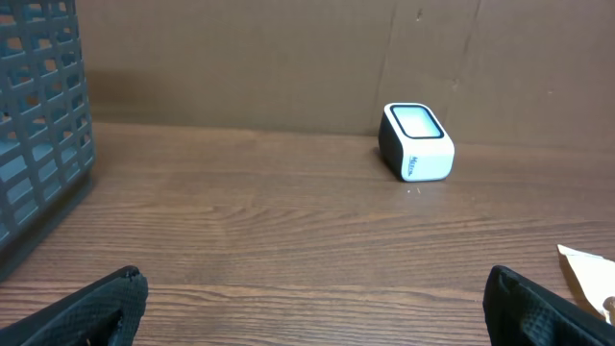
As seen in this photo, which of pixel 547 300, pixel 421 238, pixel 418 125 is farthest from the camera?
pixel 418 125

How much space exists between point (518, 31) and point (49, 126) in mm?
701

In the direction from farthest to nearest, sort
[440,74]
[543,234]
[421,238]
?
[440,74] → [543,234] → [421,238]

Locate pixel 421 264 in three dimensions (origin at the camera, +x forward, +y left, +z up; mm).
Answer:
(339, -122, -98)

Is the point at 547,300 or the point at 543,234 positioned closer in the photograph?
the point at 547,300

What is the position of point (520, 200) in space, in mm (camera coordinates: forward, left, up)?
(472, -322, -40)

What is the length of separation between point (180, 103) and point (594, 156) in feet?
2.811

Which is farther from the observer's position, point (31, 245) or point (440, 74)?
point (440, 74)

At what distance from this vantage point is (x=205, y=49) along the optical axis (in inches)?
22.18

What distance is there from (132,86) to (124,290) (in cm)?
62.2

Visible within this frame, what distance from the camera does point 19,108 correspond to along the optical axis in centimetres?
26.7

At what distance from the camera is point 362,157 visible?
55.6 centimetres

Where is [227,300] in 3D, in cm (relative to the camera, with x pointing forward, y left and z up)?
(28.1, 7.4, -11.4)

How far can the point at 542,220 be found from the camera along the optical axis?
1.416ft

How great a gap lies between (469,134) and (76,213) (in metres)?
0.680

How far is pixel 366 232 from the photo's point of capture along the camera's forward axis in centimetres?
38.0

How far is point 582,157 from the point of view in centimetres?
63.6

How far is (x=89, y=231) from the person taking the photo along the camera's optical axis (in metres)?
0.341

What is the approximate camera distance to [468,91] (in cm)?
60.0

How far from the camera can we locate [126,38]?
555 mm

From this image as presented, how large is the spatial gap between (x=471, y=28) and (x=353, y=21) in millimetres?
209

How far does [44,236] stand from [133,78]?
14.41 inches

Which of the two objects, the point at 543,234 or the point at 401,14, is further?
the point at 401,14
